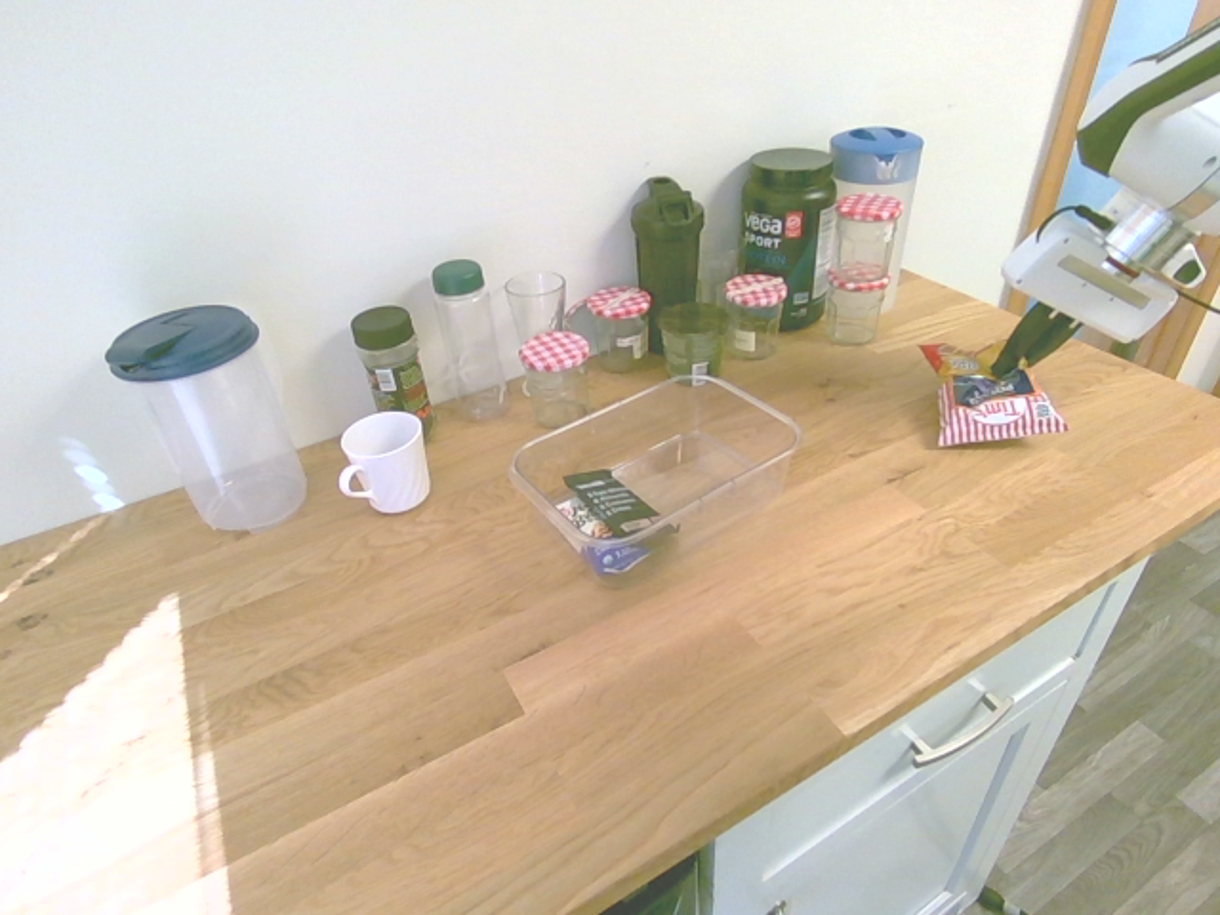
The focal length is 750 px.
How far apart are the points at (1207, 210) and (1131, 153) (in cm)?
8.1
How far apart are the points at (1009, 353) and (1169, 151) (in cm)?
26.6
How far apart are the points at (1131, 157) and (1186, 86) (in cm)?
9.5
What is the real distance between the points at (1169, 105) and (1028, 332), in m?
0.285
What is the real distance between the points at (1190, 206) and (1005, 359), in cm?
24.1
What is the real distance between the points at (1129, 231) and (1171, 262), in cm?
5.6
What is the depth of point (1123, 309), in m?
0.810
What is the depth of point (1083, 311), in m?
0.807
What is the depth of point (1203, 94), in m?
0.552
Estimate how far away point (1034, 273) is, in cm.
77.1
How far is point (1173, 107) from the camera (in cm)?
58.2
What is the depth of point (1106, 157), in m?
0.660
